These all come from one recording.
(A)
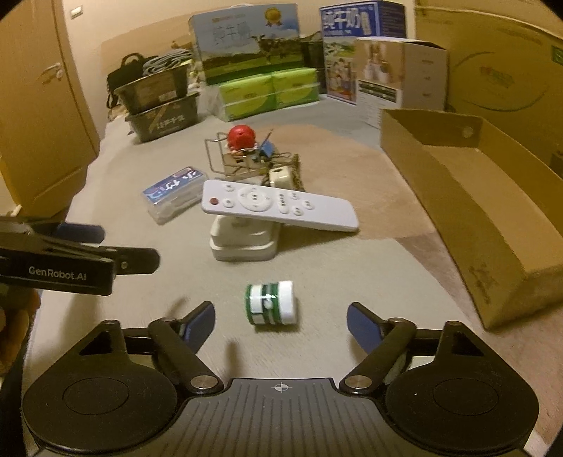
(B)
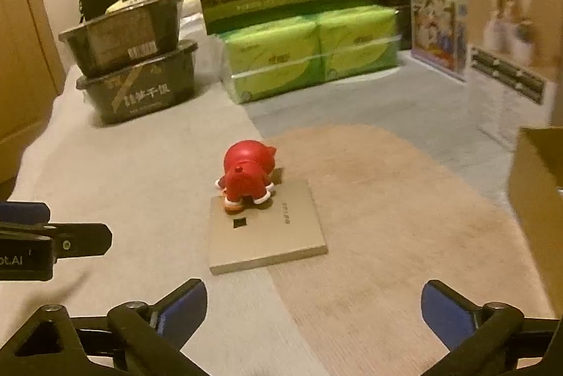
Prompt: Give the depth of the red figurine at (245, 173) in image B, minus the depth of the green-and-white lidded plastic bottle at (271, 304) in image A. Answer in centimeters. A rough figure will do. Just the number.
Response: 12

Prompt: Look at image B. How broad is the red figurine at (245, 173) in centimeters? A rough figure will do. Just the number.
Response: 4

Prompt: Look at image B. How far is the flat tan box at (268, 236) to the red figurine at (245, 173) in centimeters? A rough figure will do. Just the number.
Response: 5

